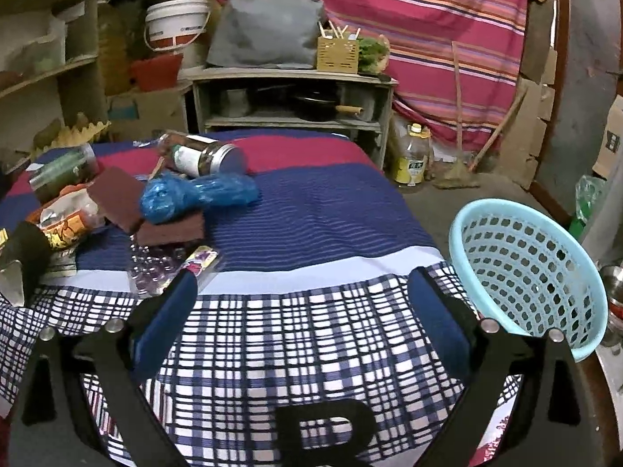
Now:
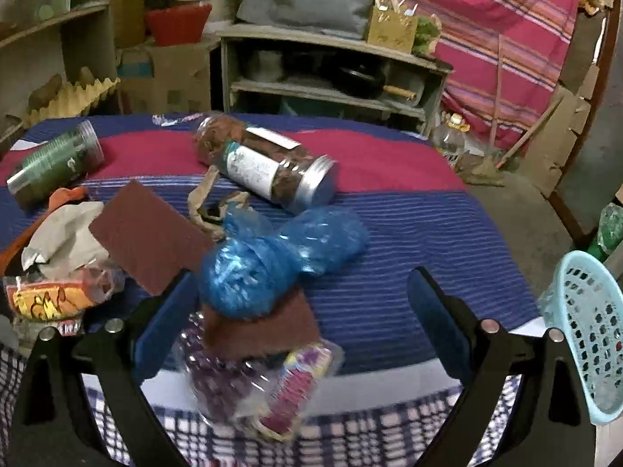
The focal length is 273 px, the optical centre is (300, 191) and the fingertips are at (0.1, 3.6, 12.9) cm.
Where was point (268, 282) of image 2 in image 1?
[170, 197]
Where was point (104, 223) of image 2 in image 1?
[95, 187]
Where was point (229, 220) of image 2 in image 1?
[160, 176]
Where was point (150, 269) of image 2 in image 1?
[120, 212]
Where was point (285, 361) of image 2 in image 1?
[187, 258]
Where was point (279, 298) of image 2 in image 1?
[180, 211]
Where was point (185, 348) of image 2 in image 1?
[132, 253]
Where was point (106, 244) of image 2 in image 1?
[95, 198]
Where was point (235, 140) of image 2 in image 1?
[179, 144]
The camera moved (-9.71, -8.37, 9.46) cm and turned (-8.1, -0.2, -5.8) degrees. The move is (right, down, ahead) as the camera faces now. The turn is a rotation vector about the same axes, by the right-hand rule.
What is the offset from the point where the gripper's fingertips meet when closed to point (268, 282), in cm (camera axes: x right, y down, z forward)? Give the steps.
Same point in image 1: (170, 197)
Lens distortion: small
Corrected for the turn = (170, 197) rotated by (8.1, 0.2, 5.8) degrees = (172, 145)
Shift in y = 145 - 282 = -137 px
Pixels from centre = 145 - 191 = -46 px
Depth = (focal length * move down - pixels from centre * move ahead) / shift = (273 * (-8.37) - (-46) * 9.46) / (-137) = (-2285.01 - (-435.16)) / (-137) = -1849.85 / (-137) = 13.5 cm
Right of the camera ≈ -1.7 cm
Down from the camera ≈ 4.8 cm
From the fingertips = (right, down, depth) - fingertips = (-1.7, 4.8, 13.5) - (0.1, 3.6, 12.9) = (-1.8, 1.2, 0.6) cm
If I closed now, would that point be between the fingertips? maybe
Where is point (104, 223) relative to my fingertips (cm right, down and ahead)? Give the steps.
Same point in image 1: (95, 187)
Lens distortion: too large to triangulate
Estimated depth ≈ 14.7 cm
Right of the camera ≈ -13.2 cm
Down from the camera ≈ 2.2 cm
From the fingertips = (right, down, depth) - fingertips = (-13.2, 2.2, 14.7) - (0.1, 3.6, 12.9) = (-13.3, -1.4, 1.8) cm
If I closed now, would that point be between the fingertips? no
